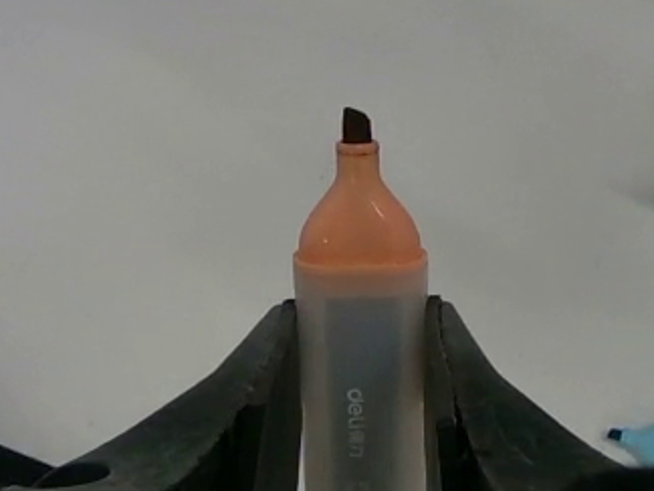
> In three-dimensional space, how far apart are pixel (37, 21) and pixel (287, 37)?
192 millimetres.
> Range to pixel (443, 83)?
410 millimetres.
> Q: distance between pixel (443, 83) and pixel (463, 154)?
42 millimetres.
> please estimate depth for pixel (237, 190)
441 millimetres.
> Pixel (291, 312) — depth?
139 millimetres.
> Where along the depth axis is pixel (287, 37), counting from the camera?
457 millimetres.
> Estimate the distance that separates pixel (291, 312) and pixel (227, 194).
311 millimetres.
